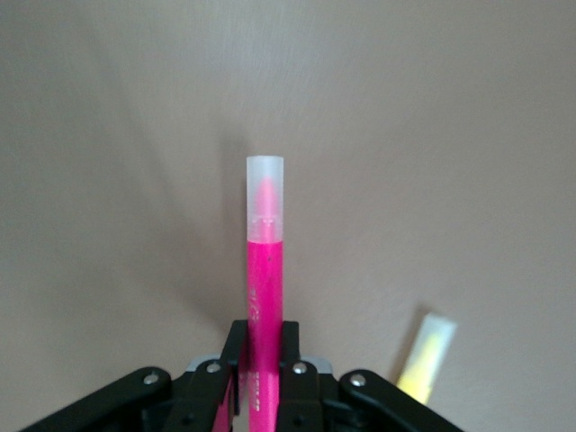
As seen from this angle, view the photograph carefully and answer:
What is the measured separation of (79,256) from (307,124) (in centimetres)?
12.6

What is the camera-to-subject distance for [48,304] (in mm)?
163

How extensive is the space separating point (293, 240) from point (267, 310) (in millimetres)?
42

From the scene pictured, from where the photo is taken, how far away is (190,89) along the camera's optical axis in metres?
0.164

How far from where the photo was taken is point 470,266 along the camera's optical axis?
18.6 centimetres

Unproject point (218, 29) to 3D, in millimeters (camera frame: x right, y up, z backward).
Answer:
(-34, 89, -163)

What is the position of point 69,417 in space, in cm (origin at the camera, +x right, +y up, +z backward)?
(-6.0, -5.4, -9.4)

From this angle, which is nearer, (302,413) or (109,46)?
(302,413)

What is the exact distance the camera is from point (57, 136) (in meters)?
0.159

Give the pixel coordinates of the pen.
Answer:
(262, 297)

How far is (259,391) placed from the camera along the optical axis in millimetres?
146

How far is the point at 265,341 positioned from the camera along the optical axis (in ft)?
0.474

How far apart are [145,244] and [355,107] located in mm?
123

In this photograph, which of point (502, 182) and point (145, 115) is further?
point (502, 182)

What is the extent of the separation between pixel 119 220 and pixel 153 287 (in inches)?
1.41

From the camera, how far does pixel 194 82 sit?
0.538ft

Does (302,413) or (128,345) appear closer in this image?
(302,413)

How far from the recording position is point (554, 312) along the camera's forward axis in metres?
0.193
